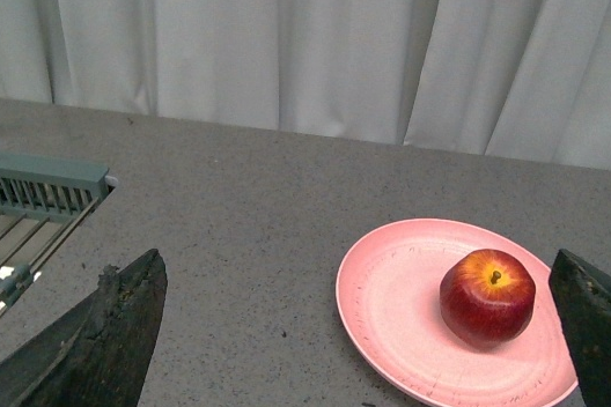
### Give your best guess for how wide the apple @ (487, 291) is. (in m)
Around 0.082 m across.

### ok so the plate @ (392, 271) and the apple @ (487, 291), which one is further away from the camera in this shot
I'd go with the plate.

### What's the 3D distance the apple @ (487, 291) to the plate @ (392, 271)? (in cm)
Straight line: 12.2 cm.

